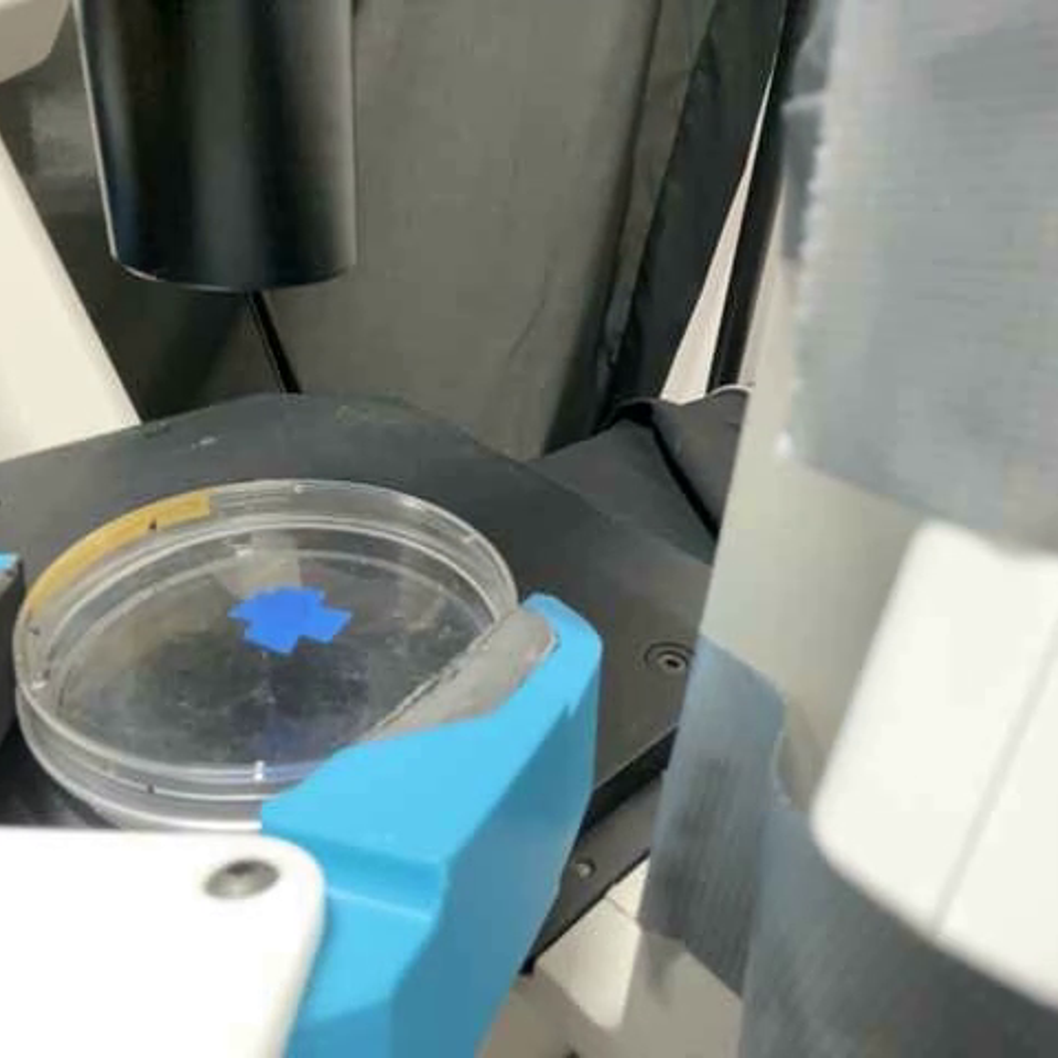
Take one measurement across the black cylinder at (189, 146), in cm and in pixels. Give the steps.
Actual span ≈ 4.3 cm
Opposite edges: (98, 148), (353, 144)
Span in the image = √((353 - 98)² + (148 - 144)²) = 255 px
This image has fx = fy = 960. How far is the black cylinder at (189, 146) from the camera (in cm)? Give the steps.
Distance = focal length · actual span / span in the image = 960 · 4.3 / 255 = 16.2 cm
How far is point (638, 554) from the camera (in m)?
0.26
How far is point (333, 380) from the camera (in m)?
1.02
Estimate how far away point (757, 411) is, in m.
0.09
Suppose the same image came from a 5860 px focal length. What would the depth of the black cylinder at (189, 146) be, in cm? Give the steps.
Distance = focal length · actual span / span in the image = 5860 · 4.3 / 255 = 98.8 cm
